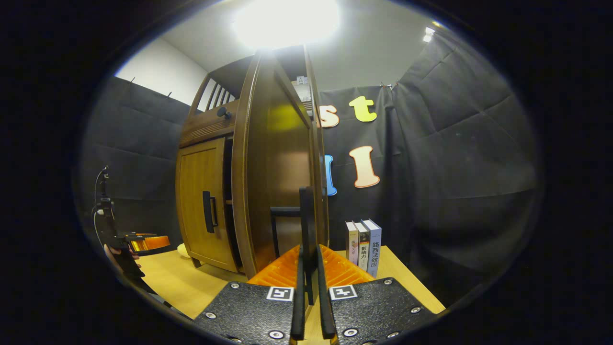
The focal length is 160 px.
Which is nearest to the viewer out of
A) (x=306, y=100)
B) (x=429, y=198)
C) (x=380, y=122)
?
(x=306, y=100)

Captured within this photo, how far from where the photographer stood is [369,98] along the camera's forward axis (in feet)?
3.308

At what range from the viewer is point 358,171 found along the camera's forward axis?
0.924 meters

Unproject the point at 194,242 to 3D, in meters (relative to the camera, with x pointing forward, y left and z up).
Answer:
(0.405, 0.419, -0.277)

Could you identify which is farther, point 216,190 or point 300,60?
point 300,60

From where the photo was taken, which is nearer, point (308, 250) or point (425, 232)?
point (308, 250)

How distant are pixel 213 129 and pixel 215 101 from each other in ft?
1.515

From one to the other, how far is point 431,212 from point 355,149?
0.647 meters

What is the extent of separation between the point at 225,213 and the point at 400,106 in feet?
3.727

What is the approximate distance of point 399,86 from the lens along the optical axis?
0.765 m

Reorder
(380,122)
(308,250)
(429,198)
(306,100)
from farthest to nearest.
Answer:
(380,122)
(429,198)
(306,100)
(308,250)

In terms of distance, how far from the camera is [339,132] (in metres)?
1.044

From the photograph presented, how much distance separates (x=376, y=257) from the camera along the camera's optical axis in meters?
0.375

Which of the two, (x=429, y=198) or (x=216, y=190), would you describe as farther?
(x=429, y=198)

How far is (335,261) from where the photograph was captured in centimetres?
10.4

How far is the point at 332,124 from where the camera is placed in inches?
42.05

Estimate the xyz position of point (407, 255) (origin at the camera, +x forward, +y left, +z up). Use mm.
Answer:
(655, -597, -533)

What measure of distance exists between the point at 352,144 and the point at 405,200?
534 mm

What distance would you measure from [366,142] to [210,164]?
905mm

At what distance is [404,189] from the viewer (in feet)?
2.496

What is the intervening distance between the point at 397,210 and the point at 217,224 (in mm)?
907

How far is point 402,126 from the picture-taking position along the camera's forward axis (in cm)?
76.9

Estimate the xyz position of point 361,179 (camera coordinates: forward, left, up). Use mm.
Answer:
(906, -335, -26)
